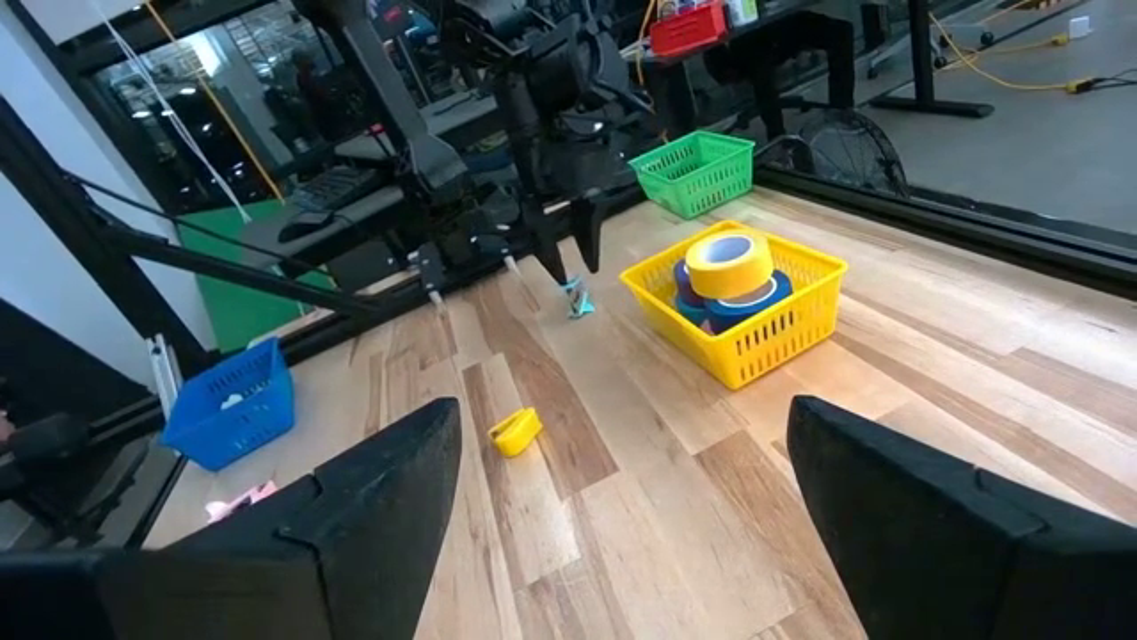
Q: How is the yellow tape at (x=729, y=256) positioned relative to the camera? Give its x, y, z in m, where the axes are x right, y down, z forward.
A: (0.113, -0.047, 0.427)
